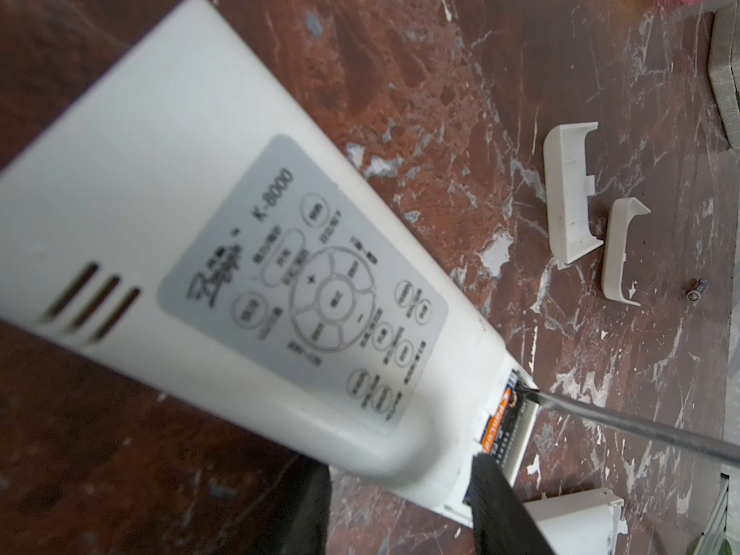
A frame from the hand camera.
[INFO] closer to camera (the white remote near (196, 256) vs the spot at pixel (462, 333)): the white remote near (196, 256)
[INFO] shallower of the table near (446, 51) and the spot at pixel (565, 69): the table near (446, 51)
[INFO] depth reading for the spot at pixel (615, 375): 9 inches
[INFO] the spot at pixel (706, 106) camera distance: 13 inches
[INFO] the spot at pixel (445, 301) depth (from camera): 4 inches
[INFO] the spot at pixel (601, 168) distance from viewpoint: 8 inches
